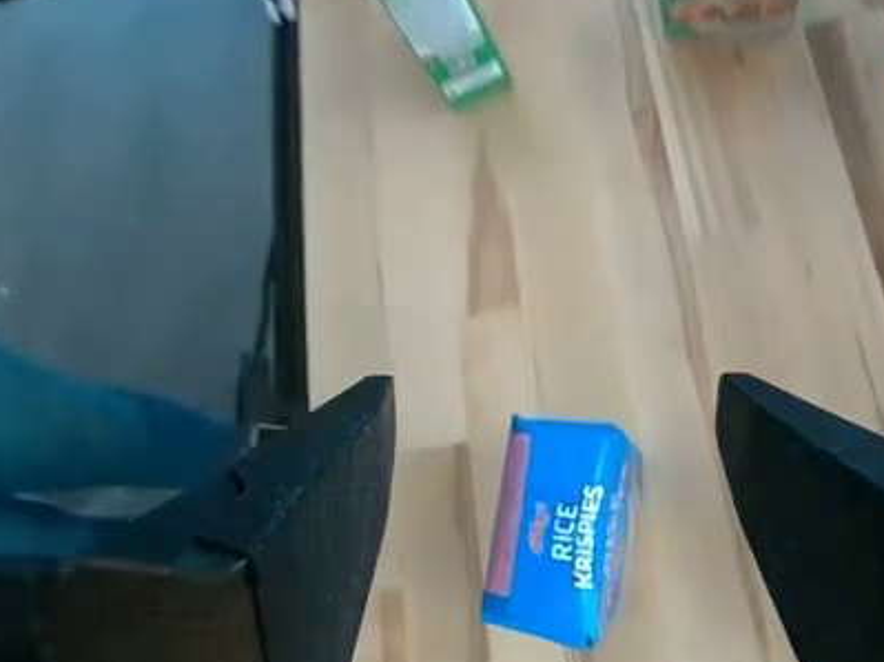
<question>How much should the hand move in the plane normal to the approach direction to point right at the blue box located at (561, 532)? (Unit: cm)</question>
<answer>right by 1.1, down by 10.8</answer>
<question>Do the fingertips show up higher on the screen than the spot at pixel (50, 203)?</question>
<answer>no</answer>
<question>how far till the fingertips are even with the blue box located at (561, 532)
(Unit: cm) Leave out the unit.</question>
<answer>10.0</answer>
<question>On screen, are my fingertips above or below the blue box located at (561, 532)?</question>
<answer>above</answer>
